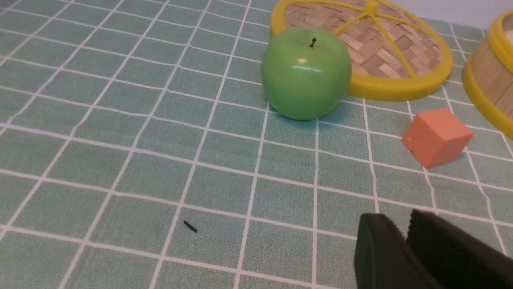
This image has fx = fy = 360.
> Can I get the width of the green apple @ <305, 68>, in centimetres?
7.3 cm
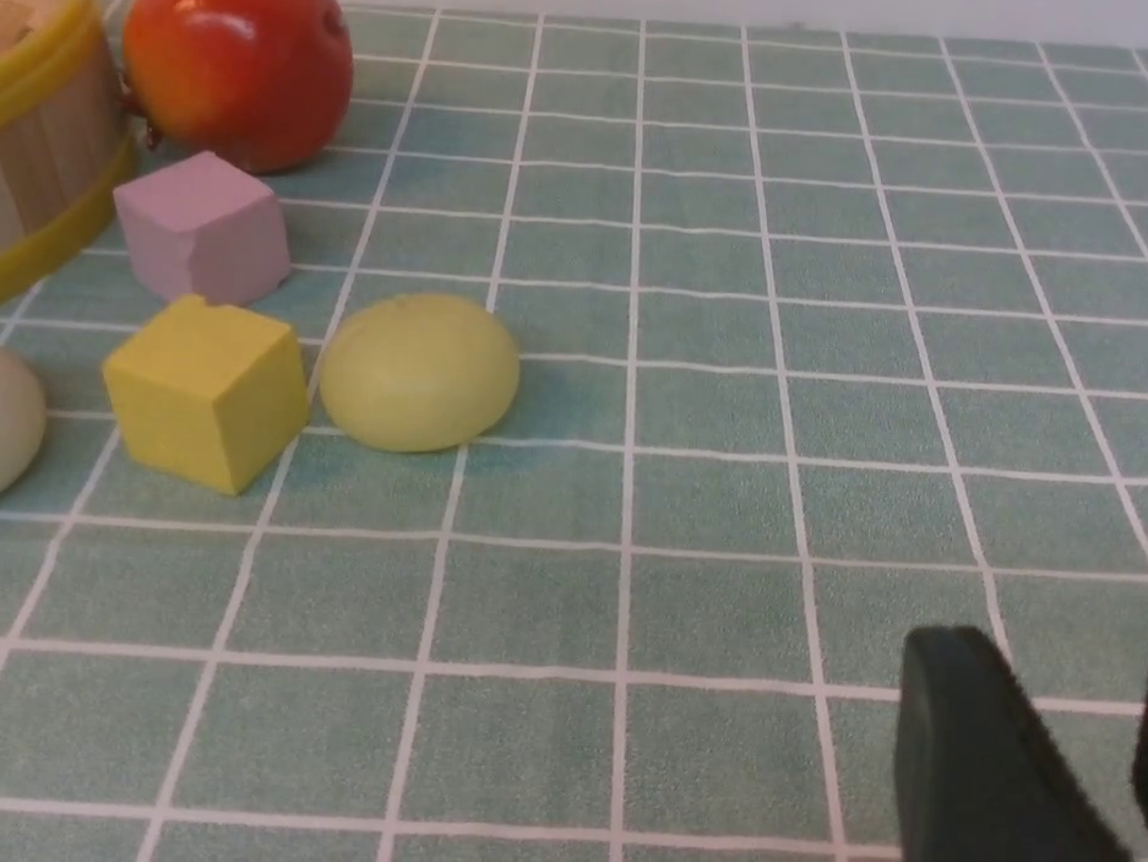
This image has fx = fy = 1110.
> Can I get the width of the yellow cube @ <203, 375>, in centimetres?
5.4 cm
